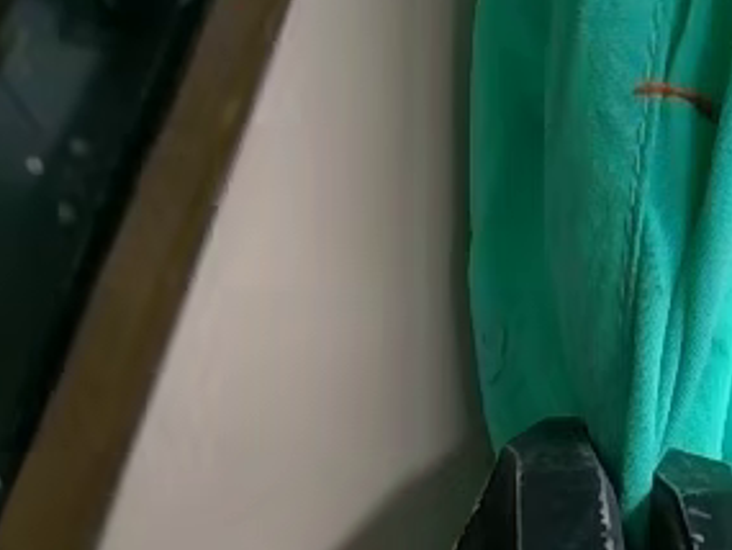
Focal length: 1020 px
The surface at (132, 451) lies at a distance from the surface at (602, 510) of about 0.045m.
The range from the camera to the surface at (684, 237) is 0.090m.
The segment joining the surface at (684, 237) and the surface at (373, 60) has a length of 0.044m.
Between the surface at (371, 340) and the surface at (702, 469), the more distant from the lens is the surface at (371, 340).
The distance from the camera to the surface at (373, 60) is 0.119m.
